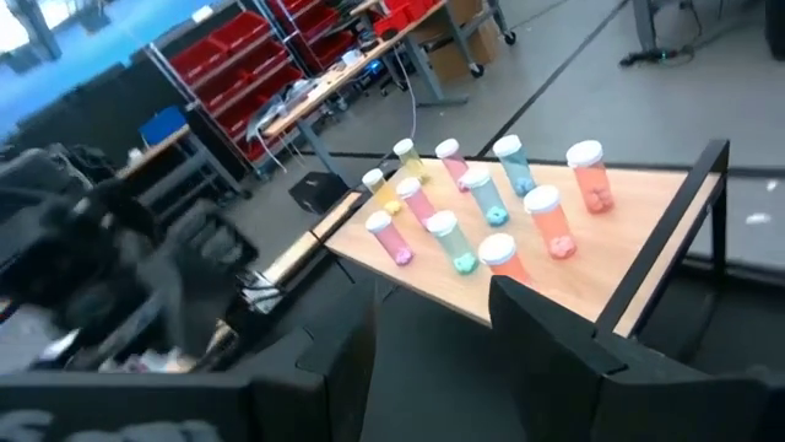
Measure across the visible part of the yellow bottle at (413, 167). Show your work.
Actual size ≈ 6.4 cm
Endpoints: (401, 142), (421, 182)
Apparent size = sqrt((421 - 401)^2 + (182 - 142)^2) = 45 px
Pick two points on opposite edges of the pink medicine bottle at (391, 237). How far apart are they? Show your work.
Actual size ≈ 6.8 cm
Endpoints: (371, 214), (410, 260)
Apparent size = sqrt((410 - 371)^2 + (260 - 214)^2) = 60 px
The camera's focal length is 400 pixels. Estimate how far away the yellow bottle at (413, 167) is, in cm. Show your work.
Depth = focal length * actual size / apparent size = 400 * 6.4 / 45 = 56.9 cm
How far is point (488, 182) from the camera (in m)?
0.38
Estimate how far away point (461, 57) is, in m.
3.56
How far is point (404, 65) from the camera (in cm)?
395.9
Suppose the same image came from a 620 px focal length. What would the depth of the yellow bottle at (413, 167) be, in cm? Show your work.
Depth = focal length * actual size / apparent size = 620 * 6.4 / 45 = 88.2 cm
